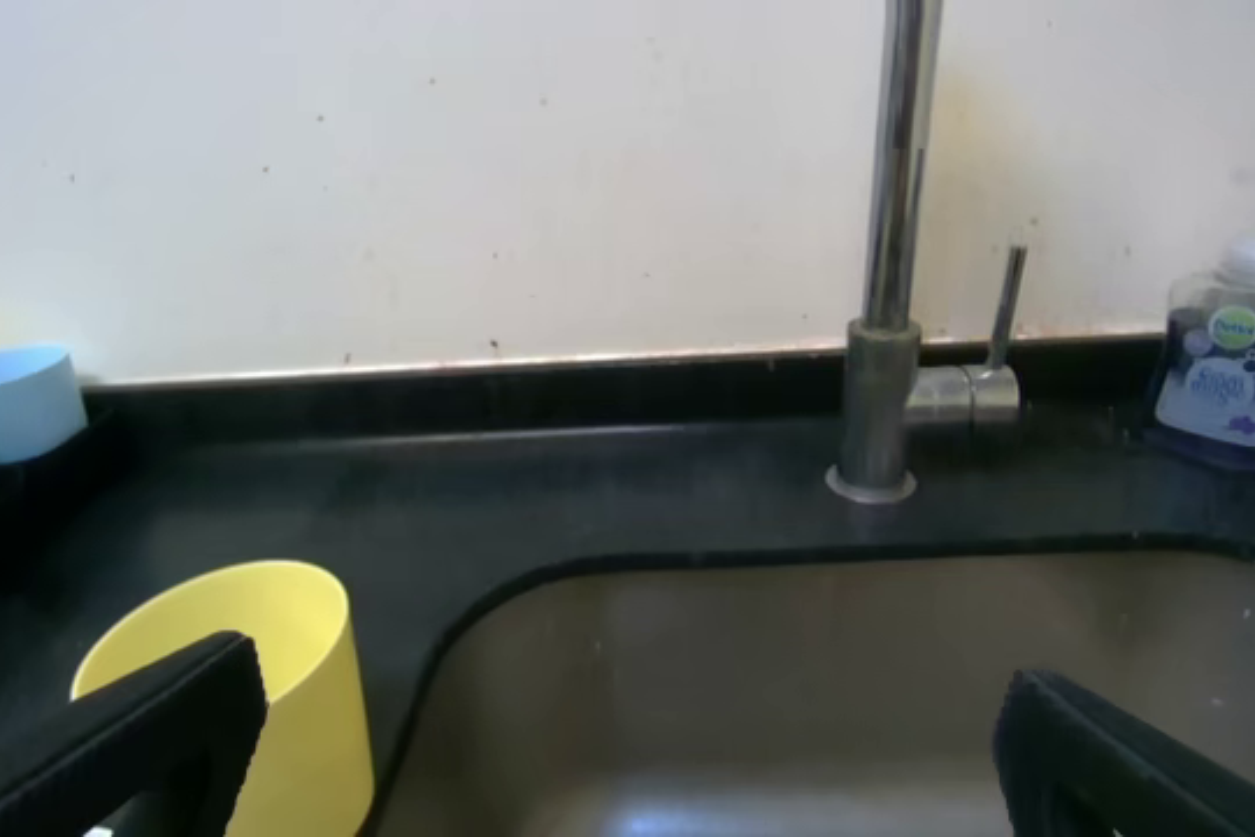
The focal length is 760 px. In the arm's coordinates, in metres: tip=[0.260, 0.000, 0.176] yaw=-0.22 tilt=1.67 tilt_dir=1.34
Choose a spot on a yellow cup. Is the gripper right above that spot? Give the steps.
Yellow cup: at (312, 735)
Where the gripper would land: below the picture
Error right in the picture ≈ -0.114 m
Error up in the picture ≈ 0.077 m
Picture right, in the arm's axes = (cos(yaw), sin(yaw)) = (cos(-0.22), sin(-0.22)) = (0.976, -0.218)
Picture up, in the arm's axes = (-sin(yaw), cos(yaw)) = (0.218, 0.976)
Move = error right × picture right + error up × picture up = -0.114 × (0.976, -0.218) + 0.077 × (0.218, 0.976) = (-0.094, 0.100) m
New position = tip + move = (0.260, 0.000) + (-0.094, 0.100) = (0.166, 0.100) m
Distance to move = √((-0.094)² + 0.100²) = 0.137 m
Lined up (within 0.02 m)? 0.137 ≥ 0.02, so no
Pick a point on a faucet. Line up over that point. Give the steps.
Faucet: at (893, 233)
Where the gripper would land: below the picture
Error right in the picture ≈ 0.101 m
Error up in the picture ≈ 0.294 m
Picture right, in the arm's axes = (cos(yaw), sin(yaw)) = (cos(-0.22), sin(-0.22)) = (0.976, -0.218)
Picture up, in the arm's axes = (-sin(yaw), cos(yaw)) = (0.218, 0.976)
Move = error right × picture right + error up × picture up = 0.101 × (0.976, -0.218) + 0.294 × (0.218, 0.976) = (0.163, 0.265) m
New position = tip + move = (0.260, 0.000) + (0.163, 0.265) = (0.423, 0.265) m
Distance to move = √(0.163² + 0.265²) = 0.311 m
Lined up already (within 0.02 m)? 0.311 ≥ 0.02, so no
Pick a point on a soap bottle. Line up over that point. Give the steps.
Soap bottle: at (1249, 359)
Where the gripper would land: below the picture
Error right in the picture ≈ 0.265 m
Error up in the picture ≈ 0.275 m
Picture right, in the arm's axes = (cos(yaw), sin(yaw)) = (cos(-0.22), sin(-0.22)) = (0.976, -0.218)
Picture up, in the arm's axes = (-sin(yaw), cos(yaw)) = (0.218, 0.976)
Move = error right × picture right + error up × picture up = 0.265 × (0.976, -0.218) + 0.275 × (0.218, 0.976) = (0.319, 0.211) m
New position = tip + move = (0.260, 0.000) + (0.319, 0.211) = (0.579, 0.211) m
Distance to move = √(0.319² + 0.211²) = 0.382 m
Lined up already (within 0.02 m)? 0.382 ≥ 0.02, so no
